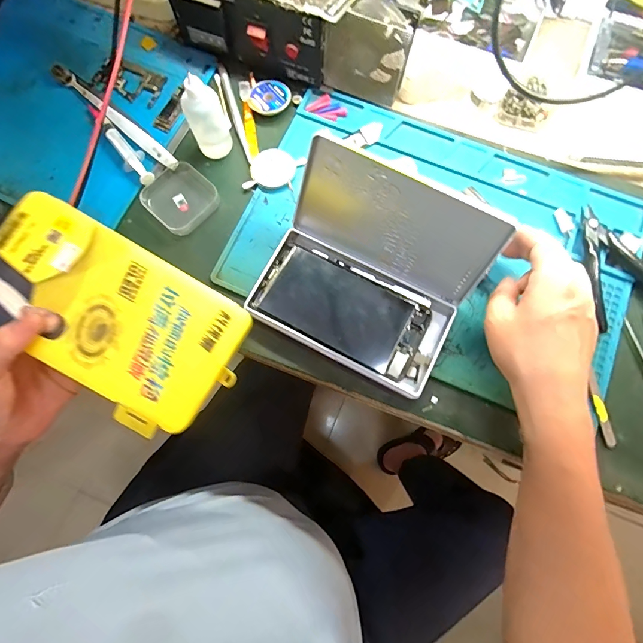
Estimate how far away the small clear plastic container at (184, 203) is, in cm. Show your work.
Endpoints: (156, 176), (204, 221)
Real size ≈ 6.6 cm
Apparent size = √((204 − 156)² + (221 − 176)²) = 66 px
Focal length ≈ 360 px
Distance = focal length × real size ÷ apparent size = 360 × 6.6 ÷ 66 = 36.0 cm
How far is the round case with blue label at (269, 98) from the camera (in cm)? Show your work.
Endpoints: (247, 98), (291, 98)
Real size ≈ 4.8 cm
Apparent size = 291 − 247 = 44 px
Distance = focal length × real size ÷ apparent size = 360 × 4.8 ÷ 44 = 39.3 cm
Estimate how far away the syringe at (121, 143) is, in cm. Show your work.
Endpoints: (93, 108), (142, 186)
Real size ≈ 9.6 cm
Apparent size = √((142 − 93)² + (186 − 108)²) = 92 px
Distance = focal length × real size ÷ apparent size = 360 × 9.6 ÷ 92 = 37.6 cm
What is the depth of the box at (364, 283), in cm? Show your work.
Endpoints: (311, 141), (509, 241)
Real size ≈ 19.4 cm
Apparent size = √((509 − 311)² + (241 − 141)²) = 222 px
Distance = focal length × real size ÷ apparent size = 360 × 19.4 ÷ 222 = 31.5 cm
